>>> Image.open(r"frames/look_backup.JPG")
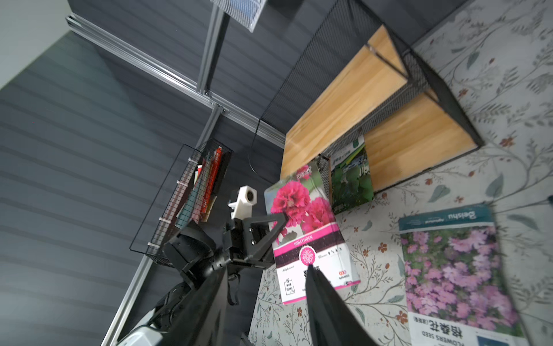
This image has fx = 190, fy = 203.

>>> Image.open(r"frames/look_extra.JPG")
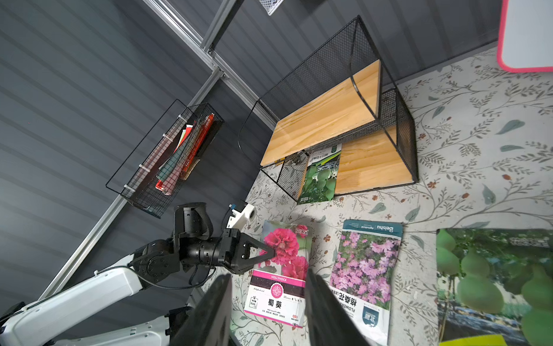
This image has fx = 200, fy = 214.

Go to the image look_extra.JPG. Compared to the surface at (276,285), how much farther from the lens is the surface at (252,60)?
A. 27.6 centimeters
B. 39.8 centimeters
B
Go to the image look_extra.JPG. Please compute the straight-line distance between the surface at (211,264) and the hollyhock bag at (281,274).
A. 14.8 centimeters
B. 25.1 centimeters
A
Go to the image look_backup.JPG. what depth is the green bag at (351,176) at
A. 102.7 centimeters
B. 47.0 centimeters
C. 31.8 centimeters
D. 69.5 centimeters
B
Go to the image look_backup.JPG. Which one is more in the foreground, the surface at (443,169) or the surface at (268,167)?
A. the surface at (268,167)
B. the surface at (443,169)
B
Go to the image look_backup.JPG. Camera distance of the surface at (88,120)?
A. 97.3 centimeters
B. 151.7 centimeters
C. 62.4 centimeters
C
